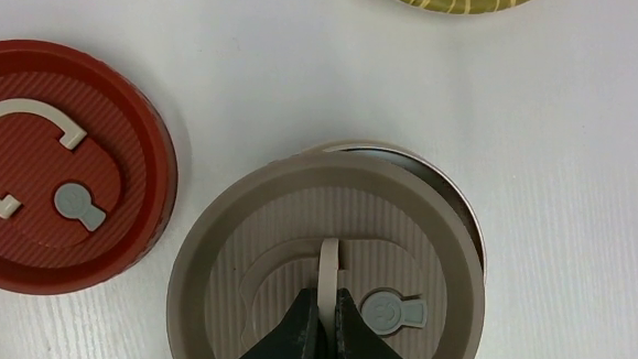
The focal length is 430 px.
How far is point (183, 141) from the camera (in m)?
0.21
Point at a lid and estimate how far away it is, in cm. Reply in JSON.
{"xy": [69, 163], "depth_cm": 19.3}
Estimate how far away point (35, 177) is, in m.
0.19
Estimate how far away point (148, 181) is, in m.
0.20
